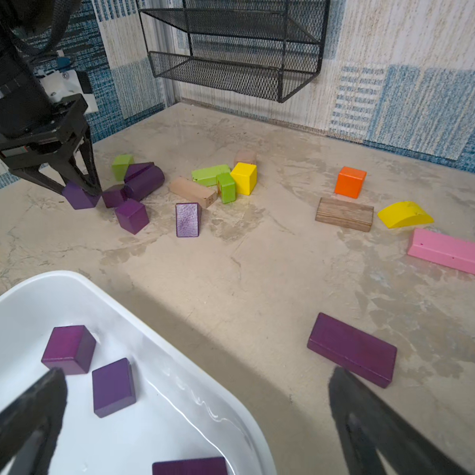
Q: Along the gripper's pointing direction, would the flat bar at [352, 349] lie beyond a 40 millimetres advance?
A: Yes.
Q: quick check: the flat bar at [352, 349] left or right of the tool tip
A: Right.
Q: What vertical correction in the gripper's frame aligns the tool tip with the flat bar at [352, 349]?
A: 82 millimetres down.
